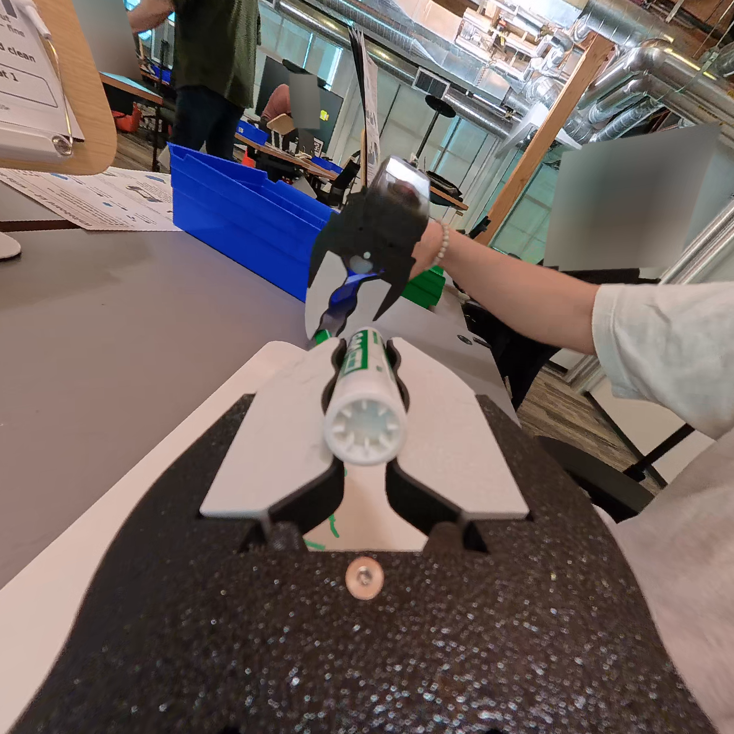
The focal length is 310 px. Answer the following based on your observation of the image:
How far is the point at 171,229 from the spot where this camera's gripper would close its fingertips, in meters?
0.46

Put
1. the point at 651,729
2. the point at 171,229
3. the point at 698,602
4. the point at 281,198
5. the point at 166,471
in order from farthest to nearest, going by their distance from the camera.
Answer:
the point at 281,198, the point at 171,229, the point at 698,602, the point at 166,471, the point at 651,729

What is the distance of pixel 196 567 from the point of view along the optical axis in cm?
5.4

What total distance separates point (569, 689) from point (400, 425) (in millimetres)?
43

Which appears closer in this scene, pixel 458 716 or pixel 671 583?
pixel 458 716

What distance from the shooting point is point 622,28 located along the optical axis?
2441 mm

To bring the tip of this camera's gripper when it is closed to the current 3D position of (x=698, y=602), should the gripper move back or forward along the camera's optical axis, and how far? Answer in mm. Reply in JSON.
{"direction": "forward", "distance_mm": 98}

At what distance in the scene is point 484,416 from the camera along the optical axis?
3.37 inches

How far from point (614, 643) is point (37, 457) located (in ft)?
0.75

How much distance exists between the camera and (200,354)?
0.26 metres

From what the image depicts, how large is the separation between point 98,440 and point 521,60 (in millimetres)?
5938

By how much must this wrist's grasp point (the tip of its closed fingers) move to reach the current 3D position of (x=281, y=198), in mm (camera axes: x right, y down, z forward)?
(-161, -309, 441)

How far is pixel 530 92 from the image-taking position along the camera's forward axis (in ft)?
13.12

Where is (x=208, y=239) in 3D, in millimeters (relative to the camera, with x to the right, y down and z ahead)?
(-233, -187, 451)

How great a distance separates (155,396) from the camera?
0.696ft

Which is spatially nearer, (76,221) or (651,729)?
(651,729)

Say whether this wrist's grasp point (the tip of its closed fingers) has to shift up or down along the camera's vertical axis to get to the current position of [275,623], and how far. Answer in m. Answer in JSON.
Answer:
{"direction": "down", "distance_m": 0.047}

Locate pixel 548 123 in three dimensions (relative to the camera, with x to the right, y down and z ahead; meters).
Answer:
(1.802, -2.423, 3.066)

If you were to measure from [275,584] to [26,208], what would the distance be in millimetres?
494

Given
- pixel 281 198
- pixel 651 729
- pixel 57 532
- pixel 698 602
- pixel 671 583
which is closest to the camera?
pixel 651 729

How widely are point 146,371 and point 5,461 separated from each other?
90 mm

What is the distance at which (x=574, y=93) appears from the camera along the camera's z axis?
292.1cm

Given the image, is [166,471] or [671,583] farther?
[671,583]

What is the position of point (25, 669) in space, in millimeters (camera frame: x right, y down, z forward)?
(-116, 102, 104)

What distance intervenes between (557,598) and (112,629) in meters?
0.07

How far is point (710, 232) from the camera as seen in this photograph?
2799mm

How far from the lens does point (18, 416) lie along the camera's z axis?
0.17 metres
